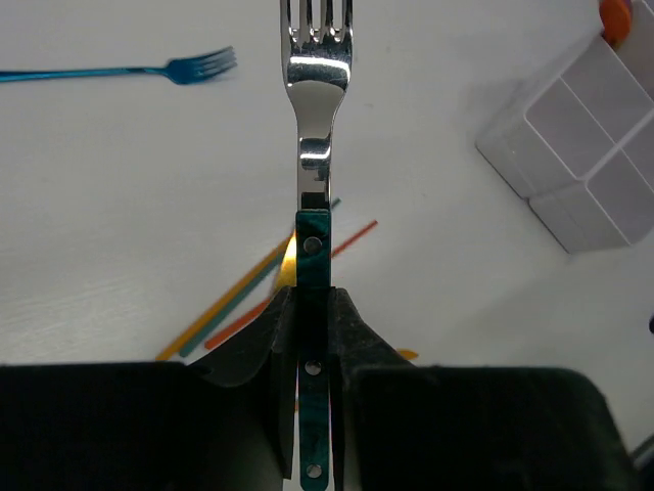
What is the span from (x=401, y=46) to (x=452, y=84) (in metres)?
0.07

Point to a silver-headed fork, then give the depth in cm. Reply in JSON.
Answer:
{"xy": [317, 72], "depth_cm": 13.2}

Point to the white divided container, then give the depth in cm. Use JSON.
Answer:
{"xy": [582, 164], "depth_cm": 41.5}

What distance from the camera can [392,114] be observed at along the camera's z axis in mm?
408

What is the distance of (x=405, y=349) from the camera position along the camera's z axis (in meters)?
0.36

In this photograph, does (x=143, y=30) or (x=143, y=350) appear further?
(x=143, y=30)

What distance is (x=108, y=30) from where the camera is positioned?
0.31m

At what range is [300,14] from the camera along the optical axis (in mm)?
129

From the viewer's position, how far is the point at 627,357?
483mm

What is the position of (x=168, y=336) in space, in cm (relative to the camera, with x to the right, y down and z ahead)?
(-11.9, 6.2, 29.2)

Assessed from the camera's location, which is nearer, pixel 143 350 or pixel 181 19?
pixel 143 350

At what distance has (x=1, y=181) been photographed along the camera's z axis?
0.883ft

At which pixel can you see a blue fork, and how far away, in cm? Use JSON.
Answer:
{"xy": [123, 72], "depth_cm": 31.3}

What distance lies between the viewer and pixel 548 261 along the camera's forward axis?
45.8 centimetres

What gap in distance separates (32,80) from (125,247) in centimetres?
13.8

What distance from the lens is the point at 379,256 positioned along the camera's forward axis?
373mm

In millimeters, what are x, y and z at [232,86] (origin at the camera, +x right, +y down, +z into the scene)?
(-85, -143, 346)

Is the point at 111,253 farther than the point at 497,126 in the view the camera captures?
No

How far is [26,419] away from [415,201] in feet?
1.28

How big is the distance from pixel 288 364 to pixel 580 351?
48.5 cm
